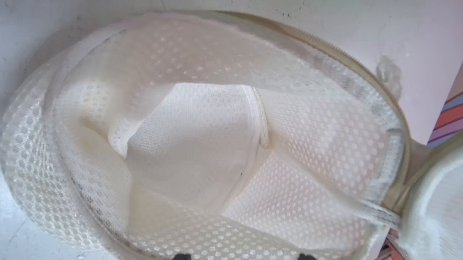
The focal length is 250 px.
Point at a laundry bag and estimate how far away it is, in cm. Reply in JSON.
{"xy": [203, 135], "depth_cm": 19.3}
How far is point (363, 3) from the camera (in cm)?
24.8
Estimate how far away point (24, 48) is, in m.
0.125
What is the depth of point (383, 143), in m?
0.124
